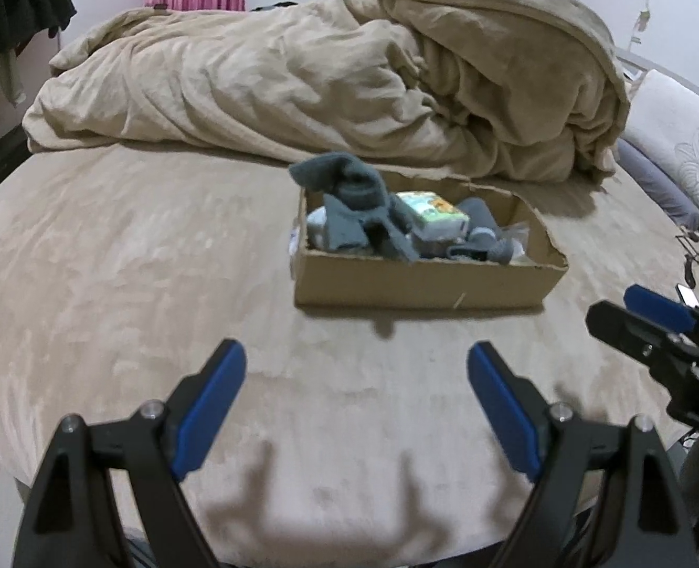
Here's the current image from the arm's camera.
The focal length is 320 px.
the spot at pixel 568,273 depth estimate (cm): 35.4
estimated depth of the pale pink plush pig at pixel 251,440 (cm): Can't see any pale pink plush pig.
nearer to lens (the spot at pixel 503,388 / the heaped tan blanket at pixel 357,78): spot at pixel 503,388
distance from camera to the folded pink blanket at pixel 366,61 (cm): No folded pink blanket in view.
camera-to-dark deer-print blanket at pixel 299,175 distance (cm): Can't see any dark deer-print blanket.
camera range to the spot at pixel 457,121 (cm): 44.4
